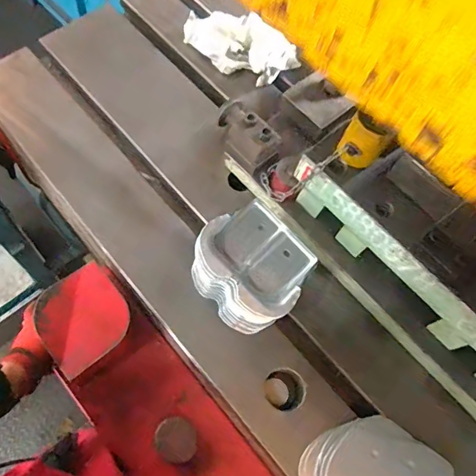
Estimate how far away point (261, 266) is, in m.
0.464
